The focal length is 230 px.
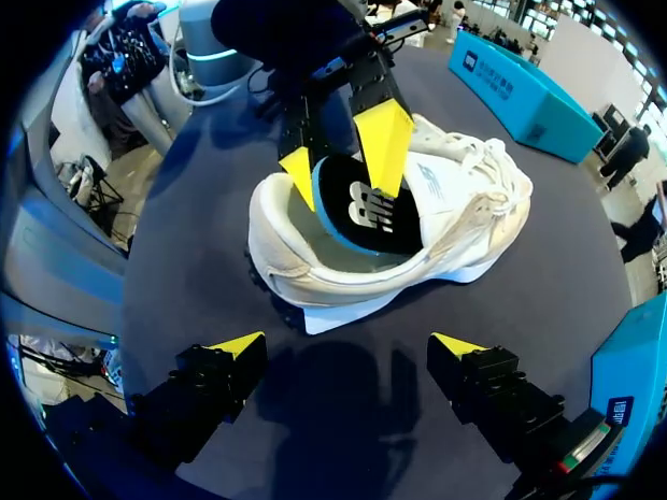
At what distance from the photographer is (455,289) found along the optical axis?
19.1 cm

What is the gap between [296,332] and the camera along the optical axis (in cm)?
18.1

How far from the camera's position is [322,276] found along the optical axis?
0.104m

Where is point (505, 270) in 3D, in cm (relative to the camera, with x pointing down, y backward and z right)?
(2.2, -19.6, 18.7)

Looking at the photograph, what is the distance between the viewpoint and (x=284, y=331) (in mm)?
181

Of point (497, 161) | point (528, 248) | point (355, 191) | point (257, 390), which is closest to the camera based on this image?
point (355, 191)

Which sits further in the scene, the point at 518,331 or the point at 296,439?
the point at 518,331

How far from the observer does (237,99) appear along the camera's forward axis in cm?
34.4

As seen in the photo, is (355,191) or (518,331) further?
(518,331)

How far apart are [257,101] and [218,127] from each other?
88 mm

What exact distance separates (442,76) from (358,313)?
0.590 meters

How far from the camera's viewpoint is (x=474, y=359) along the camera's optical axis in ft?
0.205

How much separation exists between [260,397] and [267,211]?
0.161 metres

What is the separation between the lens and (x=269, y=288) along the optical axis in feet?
0.646

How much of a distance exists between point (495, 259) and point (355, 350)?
16.1cm

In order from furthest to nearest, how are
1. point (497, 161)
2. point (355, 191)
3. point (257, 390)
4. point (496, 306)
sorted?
point (496, 306)
point (257, 390)
point (497, 161)
point (355, 191)

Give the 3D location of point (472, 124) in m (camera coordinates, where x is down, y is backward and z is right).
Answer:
(-0.230, -0.304, 0.246)

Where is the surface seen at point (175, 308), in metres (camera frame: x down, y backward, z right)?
(0.059, -0.189, -0.165)

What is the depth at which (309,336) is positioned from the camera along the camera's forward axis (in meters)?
0.179

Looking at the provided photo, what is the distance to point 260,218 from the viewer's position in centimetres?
9.1

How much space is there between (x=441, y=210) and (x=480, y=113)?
41.5 cm

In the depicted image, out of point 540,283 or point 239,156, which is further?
point 239,156

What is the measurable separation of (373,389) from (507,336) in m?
0.146
